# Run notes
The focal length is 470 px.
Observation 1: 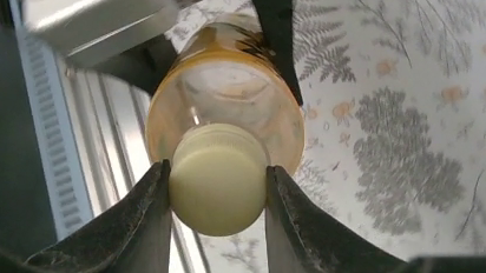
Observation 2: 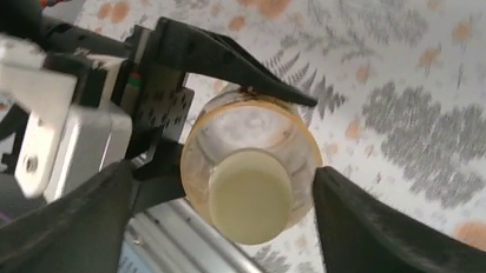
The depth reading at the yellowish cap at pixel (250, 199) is 159 millimetres.
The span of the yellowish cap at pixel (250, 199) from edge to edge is 29 millimetres.
